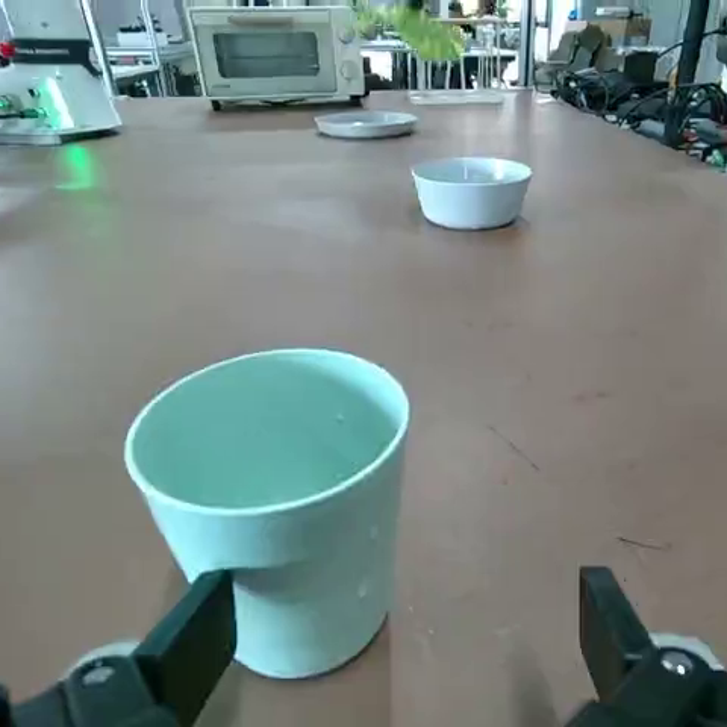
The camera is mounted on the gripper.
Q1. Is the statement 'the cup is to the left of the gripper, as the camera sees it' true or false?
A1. true

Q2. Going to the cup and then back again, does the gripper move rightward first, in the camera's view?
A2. no

